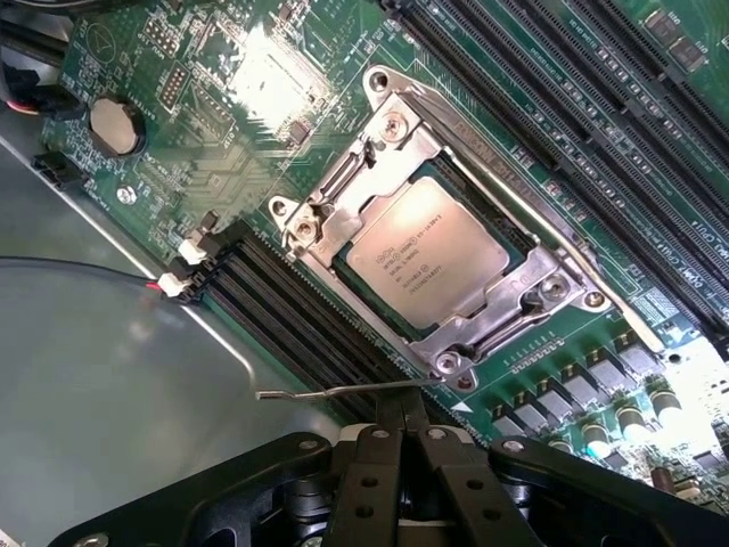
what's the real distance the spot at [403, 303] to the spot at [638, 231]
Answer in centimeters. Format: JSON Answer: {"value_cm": 7.4}
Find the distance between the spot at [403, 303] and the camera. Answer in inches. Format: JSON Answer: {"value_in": 6.1}
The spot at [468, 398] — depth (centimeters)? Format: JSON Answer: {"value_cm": 17.5}
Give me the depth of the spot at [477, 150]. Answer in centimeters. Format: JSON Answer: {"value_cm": 13.1}
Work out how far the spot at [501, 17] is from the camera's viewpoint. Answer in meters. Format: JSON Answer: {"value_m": 0.115}
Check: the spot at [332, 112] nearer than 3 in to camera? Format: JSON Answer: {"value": false}
